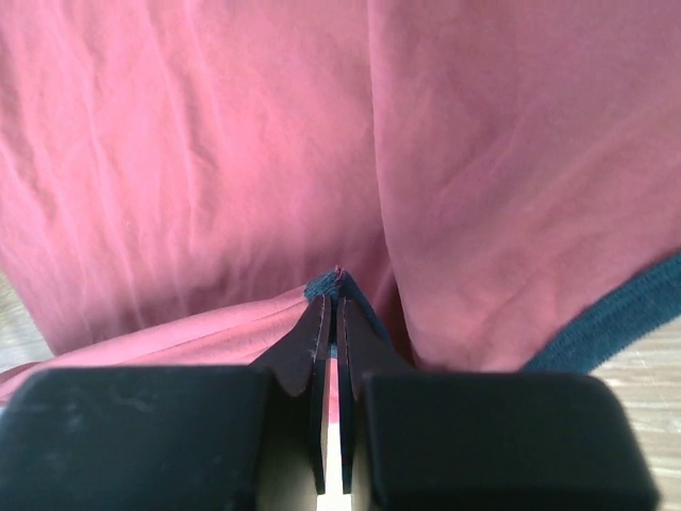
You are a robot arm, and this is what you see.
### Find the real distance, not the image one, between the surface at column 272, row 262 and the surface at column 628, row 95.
17.5 centimeters

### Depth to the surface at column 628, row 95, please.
12.5 centimeters

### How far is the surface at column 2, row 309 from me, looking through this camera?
51.4 centimeters

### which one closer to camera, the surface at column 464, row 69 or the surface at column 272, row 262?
the surface at column 464, row 69

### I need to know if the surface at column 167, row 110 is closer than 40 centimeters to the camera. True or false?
true

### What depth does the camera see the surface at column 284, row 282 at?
23.7 centimeters

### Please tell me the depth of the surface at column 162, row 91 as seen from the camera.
22.8 centimeters

